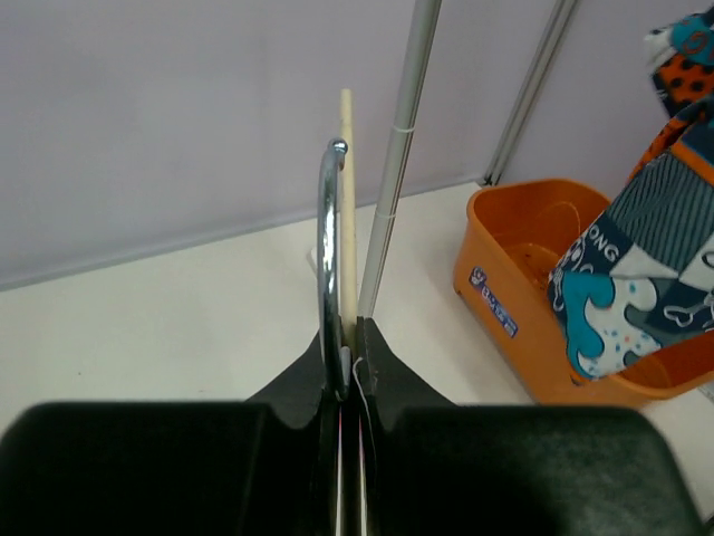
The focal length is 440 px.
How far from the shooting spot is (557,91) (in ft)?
2.835

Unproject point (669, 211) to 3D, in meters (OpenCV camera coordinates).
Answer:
(0.269, -0.052, 0.372)

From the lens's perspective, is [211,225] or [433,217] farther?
[433,217]

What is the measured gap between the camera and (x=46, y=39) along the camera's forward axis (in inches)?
19.07

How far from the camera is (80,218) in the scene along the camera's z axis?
65.1 centimetres

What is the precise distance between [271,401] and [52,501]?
0.048m

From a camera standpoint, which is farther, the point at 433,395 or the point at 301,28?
the point at 301,28

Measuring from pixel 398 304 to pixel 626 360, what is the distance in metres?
0.354

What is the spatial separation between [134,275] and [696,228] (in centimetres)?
72.8

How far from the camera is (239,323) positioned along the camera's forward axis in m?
0.662

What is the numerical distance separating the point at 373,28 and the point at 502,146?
46.7 cm

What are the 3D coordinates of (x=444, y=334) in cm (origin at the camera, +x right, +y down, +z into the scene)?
(13.8, 10.0, 69.9)

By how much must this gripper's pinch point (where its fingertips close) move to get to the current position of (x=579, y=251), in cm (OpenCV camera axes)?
(24.5, -4.2, 32.7)

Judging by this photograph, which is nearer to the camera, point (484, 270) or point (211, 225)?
point (484, 270)

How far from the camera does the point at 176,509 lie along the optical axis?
29mm

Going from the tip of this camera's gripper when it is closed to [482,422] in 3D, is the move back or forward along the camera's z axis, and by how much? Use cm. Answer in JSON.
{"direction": "back", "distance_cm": 11.7}

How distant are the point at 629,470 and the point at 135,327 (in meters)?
0.696

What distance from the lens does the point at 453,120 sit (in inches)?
34.70

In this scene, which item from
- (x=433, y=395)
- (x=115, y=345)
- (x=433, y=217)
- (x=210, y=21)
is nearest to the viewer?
(x=433, y=395)

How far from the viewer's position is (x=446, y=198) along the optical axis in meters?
0.964

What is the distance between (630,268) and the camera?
415 millimetres

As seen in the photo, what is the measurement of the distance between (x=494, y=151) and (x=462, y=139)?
12.7 centimetres

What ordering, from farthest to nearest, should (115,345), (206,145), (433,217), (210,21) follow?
(433,217)
(206,145)
(115,345)
(210,21)

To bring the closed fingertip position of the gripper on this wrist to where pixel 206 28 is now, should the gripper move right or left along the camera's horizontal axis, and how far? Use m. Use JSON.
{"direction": "left", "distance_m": 0.192}

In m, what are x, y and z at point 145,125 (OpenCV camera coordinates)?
(-0.296, -0.203, 0.598)

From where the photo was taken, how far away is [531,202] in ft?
2.520

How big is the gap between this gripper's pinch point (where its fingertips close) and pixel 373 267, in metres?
0.391
